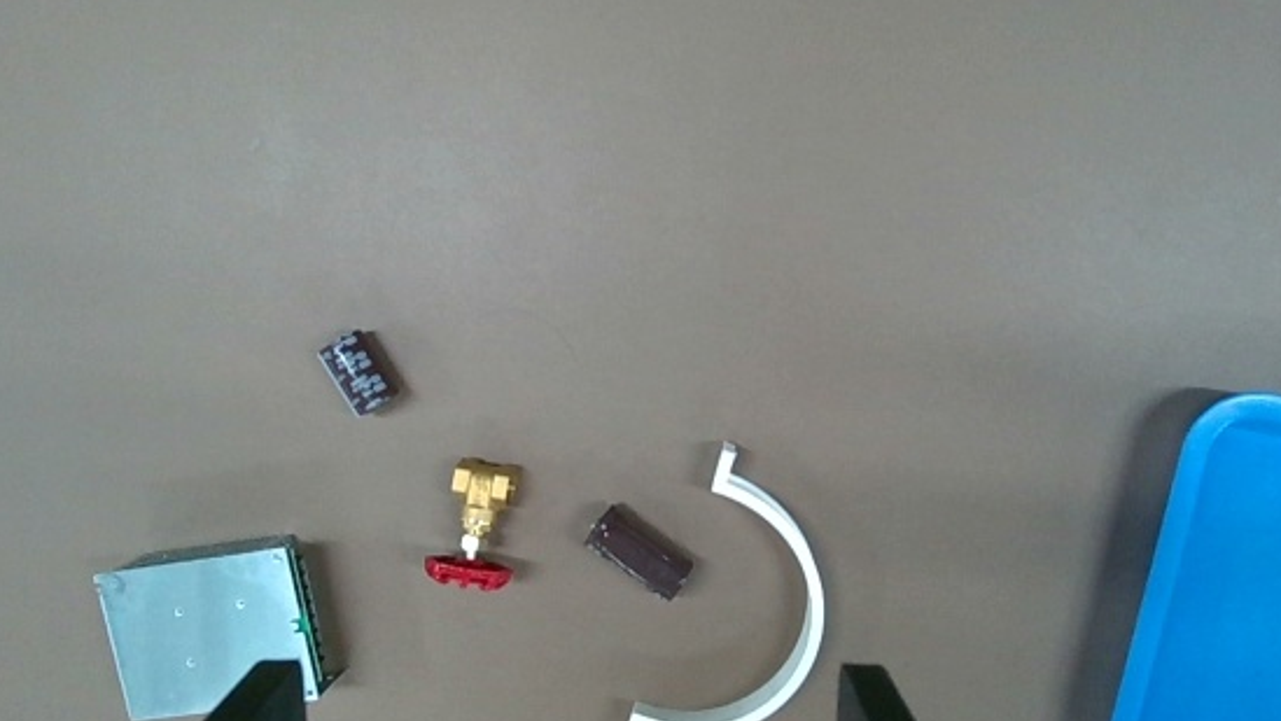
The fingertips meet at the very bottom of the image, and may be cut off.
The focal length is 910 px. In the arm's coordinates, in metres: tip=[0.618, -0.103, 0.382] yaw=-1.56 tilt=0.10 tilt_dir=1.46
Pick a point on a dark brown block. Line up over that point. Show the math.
Dark brown block: pixel (642, 549)
Where the gripper would land: (674, 425)
Gap right in the image ≈ -0.019 m
Gap up in the image ≈ -0.071 m
Image right, in the arm's axes = (cos(yaw), sin(yaw)) = (cos(-1.56), sin(-1.56)) = (0.011, -1.000)
Image up, in the arm's axes = (-sin(yaw), cos(yaw)) = (1.000, 0.011)
Move = gap right * image right + gap up * image up = -0.019 * (0.011, -1.000) + (-0.071) * (1.000, 0.011) = (-0.071, 0.018) m
Goal = tip + move = (0.618, -0.103) + (-0.071, 0.018) = (0.547, -0.085) m
Length of the move = sqrt((-0.071)^2 + 0.018^2) = 0.073 m
Lined up to begin with (within 0.02 m)? 0.073 >= 0.02, so no
